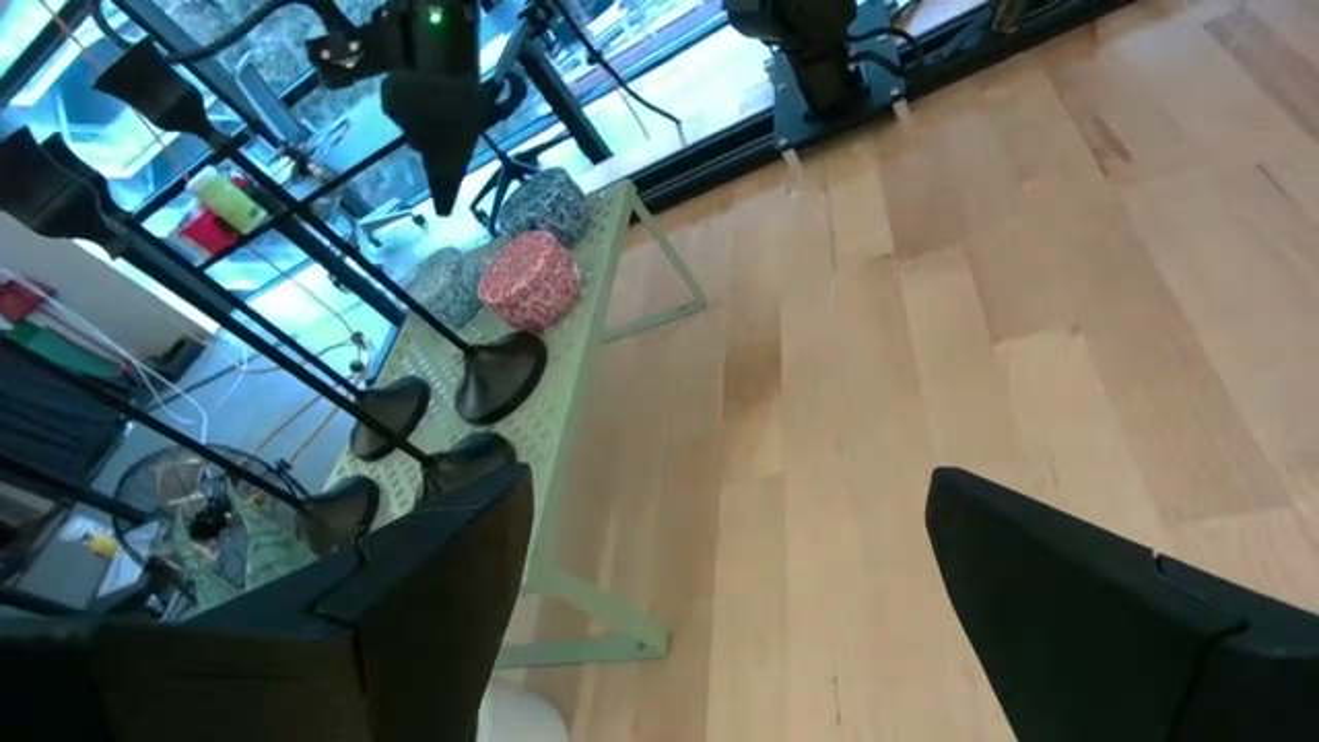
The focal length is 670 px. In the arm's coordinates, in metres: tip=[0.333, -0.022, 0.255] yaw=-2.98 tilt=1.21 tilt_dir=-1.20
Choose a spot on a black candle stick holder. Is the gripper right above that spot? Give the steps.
Black candle stick holder: pixel (505, 361)
Spot straight below the gripper: below the picture
Gap right in the picture ≈ -0.185 m
Gap up in the picture ≈ 0.236 m
Picture right, in the arm's axes = (cos(yaw), sin(yaw)) = (cos(-2.98), sin(-2.98)) = (-0.987, -0.161)
Picture up, in the arm's axes = (-sin(yaw), cos(yaw)) = (0.161, -0.987)
Move = gap right × picture right + gap up × picture up = -0.185 × (-0.987, -0.161) + 0.236 × (0.161, -0.987) = (0.221, -0.203) m
Target = tip + move = (0.333, -0.022) + (0.221, -0.203) = (0.554, -0.225) m
Length of the move = √(0.221² + (-0.203)²) = 0.300 m
Lined up (within 0.02 m)? 0.300 ≥ 0.02, so no
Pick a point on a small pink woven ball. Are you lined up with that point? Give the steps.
Small pink woven ball: pixel (528, 291)
Spot straight below the gripper: below the picture
Gap right in the picture ≈ -0.159 m
Gap up in the picture ≈ 0.267 m
Picture right, in the arm's axes = (cos(yaw), sin(yaw)) = (cos(-2.98), sin(-2.98)) = (-0.987, -0.161)
Picture up, in the arm's axes = (-sin(yaw), cos(yaw)) = (0.161, -0.987)
Move = gap right × picture right + gap up × picture up = -0.159 × (-0.987, -0.161) + 0.267 × (0.161, -0.987) = (0.200, -0.238) m
Target = tip + move = (0.333, -0.022) + (0.200, -0.238) = (0.533, -0.260) m
Length of the move = √(0.200² + (-0.238)²) = 0.311 m
Lined up (within 0.02 m)? 0.311 ≥ 0.02, so no
